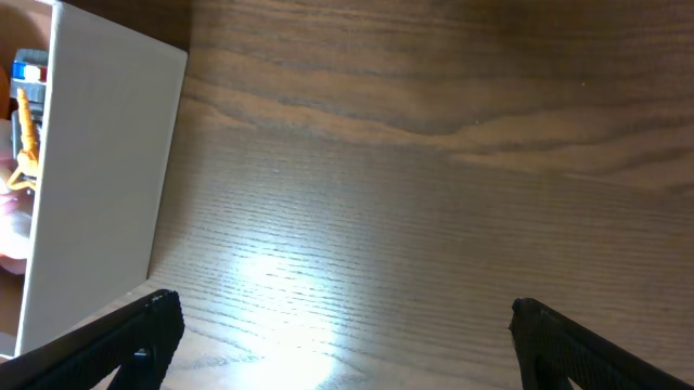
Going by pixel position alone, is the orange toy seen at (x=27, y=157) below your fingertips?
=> No
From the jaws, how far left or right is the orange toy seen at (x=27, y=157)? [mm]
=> Left 180 mm
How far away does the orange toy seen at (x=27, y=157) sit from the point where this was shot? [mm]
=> ~198 mm
